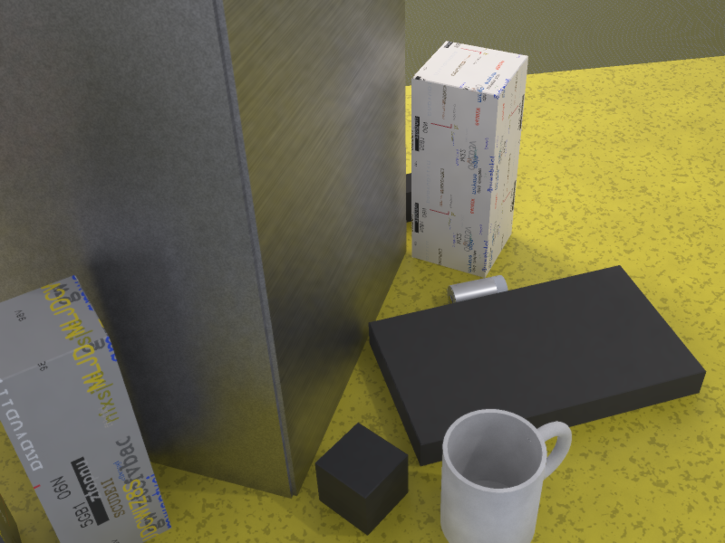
Taking depth into account, the box near (532, 357) and the mug near (496, 464) are 4.4 inches apart.
Taking depth into account, the point at (419, 54) and the cube near (362, 478) are 92.1 inches apart.
Taking depth into account, the point at (54, 55) and the point at (440, 397) are 15.0 inches apart.
Taking depth into account, the point at (449, 80) and the point at (9, 210) are 14.3 inches apart.
Taking depth into account, the point at (402, 93) and the point at (543, 52) are 85.0 inches apart.
The range from the camera to the cube near (362, 478) is 23.3 inches.
